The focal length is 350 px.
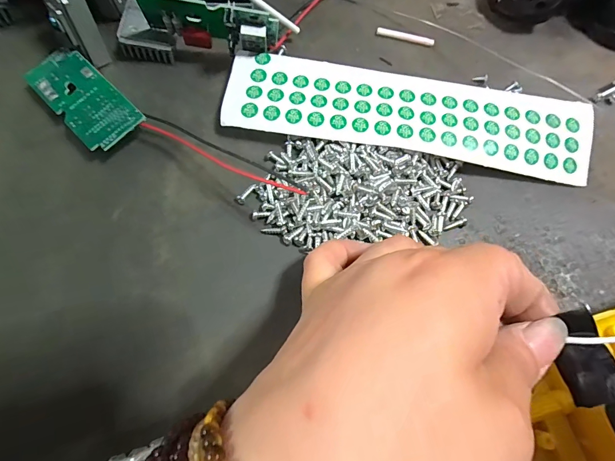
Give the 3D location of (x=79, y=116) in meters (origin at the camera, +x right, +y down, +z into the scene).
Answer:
(-0.127, -0.064, 0.200)

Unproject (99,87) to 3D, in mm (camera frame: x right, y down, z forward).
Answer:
(-119, -82, 204)

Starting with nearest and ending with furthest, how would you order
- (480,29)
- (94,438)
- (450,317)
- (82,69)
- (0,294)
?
(450,317), (94,438), (0,294), (82,69), (480,29)

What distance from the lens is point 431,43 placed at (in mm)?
244

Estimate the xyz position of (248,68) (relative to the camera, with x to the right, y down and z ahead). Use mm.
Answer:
(-36, -99, 216)

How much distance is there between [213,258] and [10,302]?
10.4cm

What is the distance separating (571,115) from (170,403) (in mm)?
276

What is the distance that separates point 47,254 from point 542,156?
0.284 metres

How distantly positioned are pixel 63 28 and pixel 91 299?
0.501ft

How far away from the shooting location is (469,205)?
0.204 metres

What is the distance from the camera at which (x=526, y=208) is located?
0.207 m

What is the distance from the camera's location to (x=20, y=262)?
186mm

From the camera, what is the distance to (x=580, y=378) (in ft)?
0.390

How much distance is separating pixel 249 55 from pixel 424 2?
5.69 inches

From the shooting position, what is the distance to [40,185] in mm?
197

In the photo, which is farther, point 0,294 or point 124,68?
point 124,68

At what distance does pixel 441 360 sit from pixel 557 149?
19.1 cm

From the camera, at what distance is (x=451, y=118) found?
0.206m

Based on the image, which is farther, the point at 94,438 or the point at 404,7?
the point at 404,7

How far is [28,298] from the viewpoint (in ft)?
0.607

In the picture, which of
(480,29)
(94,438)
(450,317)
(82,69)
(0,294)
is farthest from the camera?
(480,29)

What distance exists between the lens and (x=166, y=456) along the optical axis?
9.0cm

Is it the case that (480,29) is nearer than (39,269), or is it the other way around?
(39,269)
